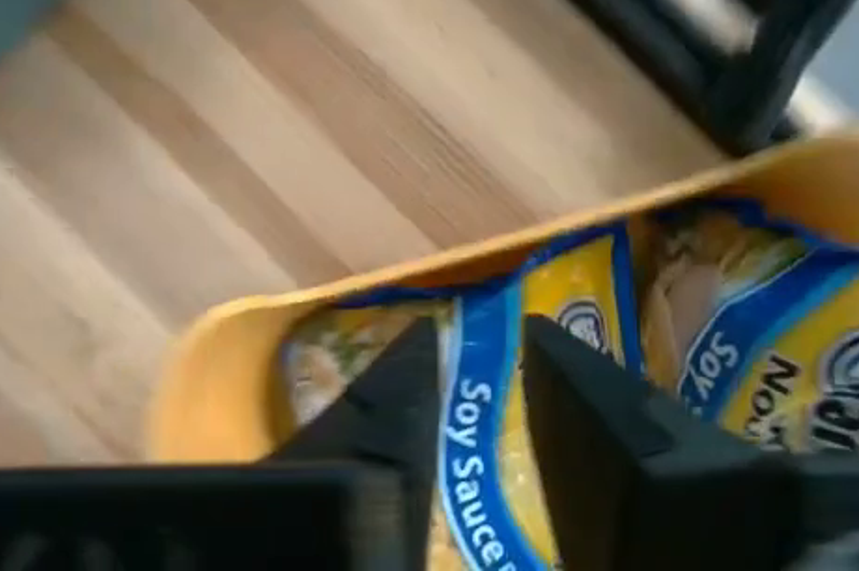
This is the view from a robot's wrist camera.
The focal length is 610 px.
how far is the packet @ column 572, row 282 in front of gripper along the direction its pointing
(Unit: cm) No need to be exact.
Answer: 7
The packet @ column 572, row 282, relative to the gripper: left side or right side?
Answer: right
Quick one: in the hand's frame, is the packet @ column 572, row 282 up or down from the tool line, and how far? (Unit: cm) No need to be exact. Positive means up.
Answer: -2
